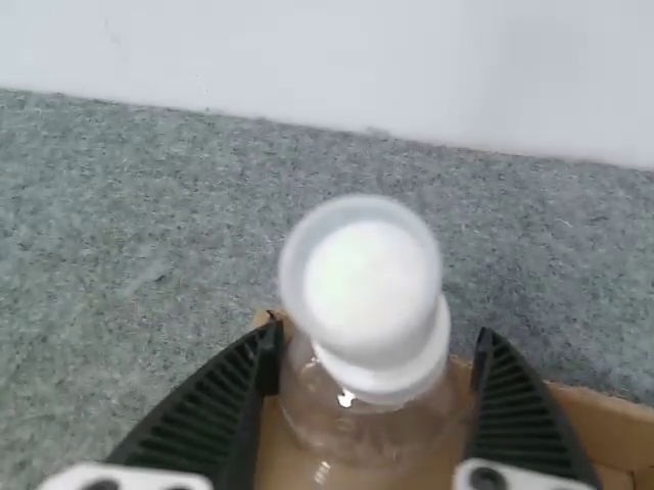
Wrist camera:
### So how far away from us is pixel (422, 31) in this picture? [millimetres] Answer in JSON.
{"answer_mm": 264}

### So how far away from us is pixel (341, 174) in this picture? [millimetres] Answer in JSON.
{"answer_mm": 316}

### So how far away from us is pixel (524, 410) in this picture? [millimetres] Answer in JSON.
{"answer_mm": 94}

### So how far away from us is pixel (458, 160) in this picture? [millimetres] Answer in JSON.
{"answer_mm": 331}

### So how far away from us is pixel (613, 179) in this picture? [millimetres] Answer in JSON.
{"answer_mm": 328}

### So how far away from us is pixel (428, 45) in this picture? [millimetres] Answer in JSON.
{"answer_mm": 271}

